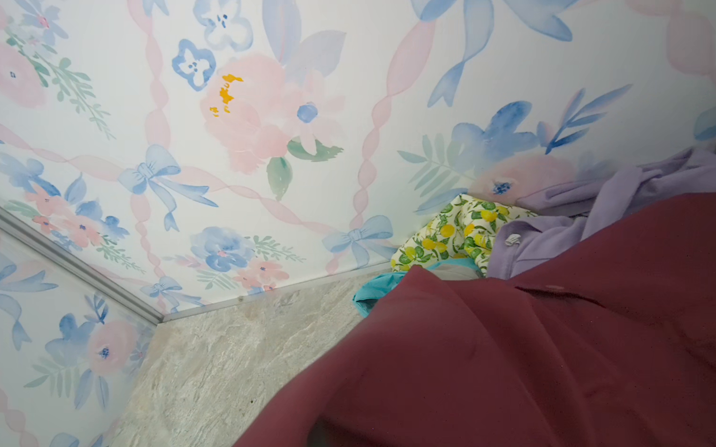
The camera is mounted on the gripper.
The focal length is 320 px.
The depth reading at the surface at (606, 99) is 47 centimeters.
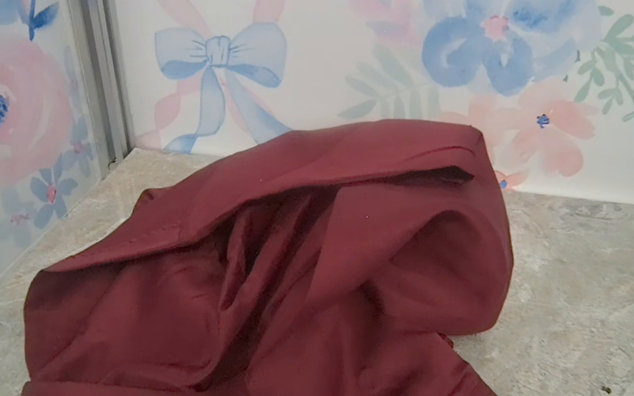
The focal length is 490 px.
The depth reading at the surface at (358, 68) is 50 centimeters.
